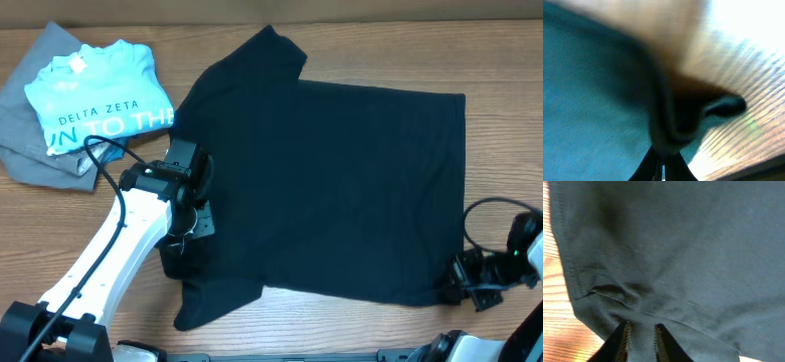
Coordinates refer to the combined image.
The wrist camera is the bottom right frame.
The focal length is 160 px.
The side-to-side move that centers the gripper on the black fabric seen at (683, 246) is 3.7 cm to the right.
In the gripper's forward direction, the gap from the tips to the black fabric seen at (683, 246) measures 7.3 cm.
